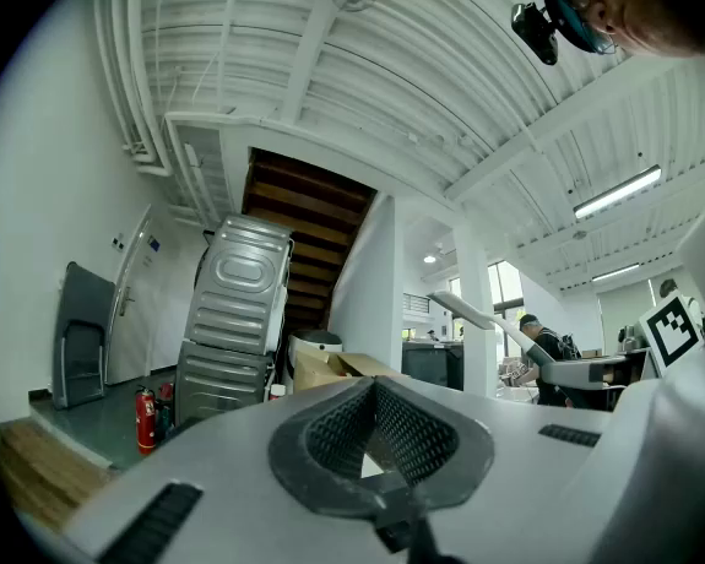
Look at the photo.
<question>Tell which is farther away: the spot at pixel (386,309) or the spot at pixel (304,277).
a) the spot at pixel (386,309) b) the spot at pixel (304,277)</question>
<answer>b)</answer>
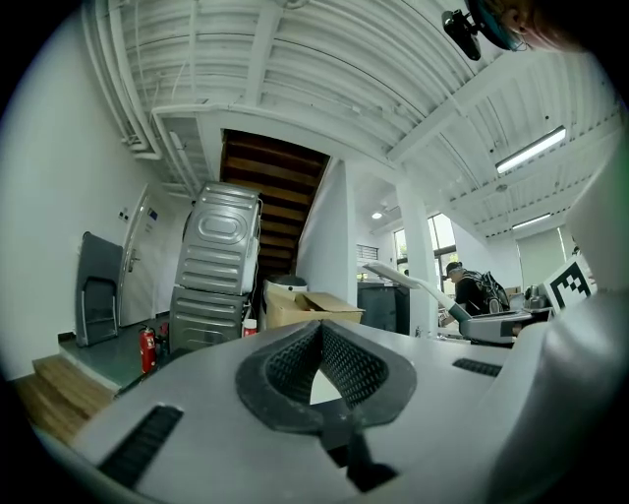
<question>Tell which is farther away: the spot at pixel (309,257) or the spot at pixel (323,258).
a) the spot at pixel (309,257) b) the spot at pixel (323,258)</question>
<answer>a)</answer>
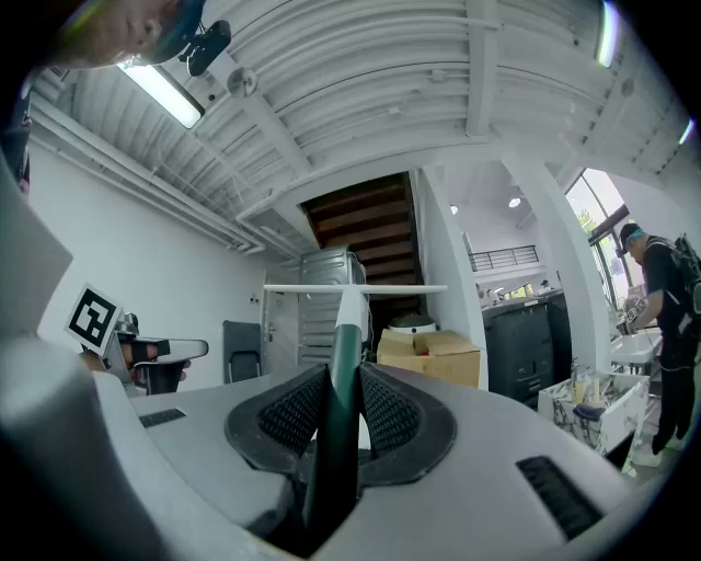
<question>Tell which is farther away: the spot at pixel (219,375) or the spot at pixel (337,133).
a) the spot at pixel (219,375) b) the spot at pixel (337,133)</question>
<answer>a)</answer>
